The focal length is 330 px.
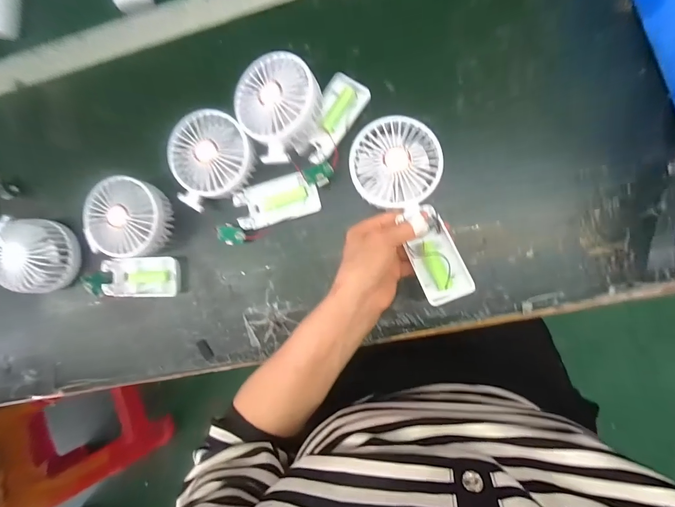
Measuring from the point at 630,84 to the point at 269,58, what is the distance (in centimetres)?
35.6

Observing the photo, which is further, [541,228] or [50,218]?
[50,218]

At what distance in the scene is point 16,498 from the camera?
0.72m

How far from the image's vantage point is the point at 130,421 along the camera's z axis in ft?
3.52

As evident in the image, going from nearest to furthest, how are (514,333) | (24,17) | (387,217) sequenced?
(387,217)
(24,17)
(514,333)

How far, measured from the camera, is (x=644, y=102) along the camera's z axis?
31.7 centimetres

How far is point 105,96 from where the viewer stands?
0.45m

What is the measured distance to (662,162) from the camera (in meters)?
0.32

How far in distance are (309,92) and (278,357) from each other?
257 millimetres

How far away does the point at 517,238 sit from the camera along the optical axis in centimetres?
33.7

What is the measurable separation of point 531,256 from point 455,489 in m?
0.23

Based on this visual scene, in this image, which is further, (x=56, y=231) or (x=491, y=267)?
(x=56, y=231)

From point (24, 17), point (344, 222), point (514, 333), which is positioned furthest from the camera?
point (514, 333)

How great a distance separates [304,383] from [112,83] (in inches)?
18.40

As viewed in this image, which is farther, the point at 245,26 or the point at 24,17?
the point at 24,17

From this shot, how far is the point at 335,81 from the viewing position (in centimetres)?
34.8

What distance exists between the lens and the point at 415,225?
299 mm

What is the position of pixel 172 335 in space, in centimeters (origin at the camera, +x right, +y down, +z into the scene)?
(-19.8, 9.8, 39.1)

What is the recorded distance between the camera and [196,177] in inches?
13.43

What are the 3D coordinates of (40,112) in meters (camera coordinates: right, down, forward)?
(-0.380, -0.180, 0.417)

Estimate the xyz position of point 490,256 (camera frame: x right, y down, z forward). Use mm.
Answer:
(160, 3, 341)

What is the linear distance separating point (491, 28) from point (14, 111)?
0.57 meters

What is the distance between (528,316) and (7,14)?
73.8 cm
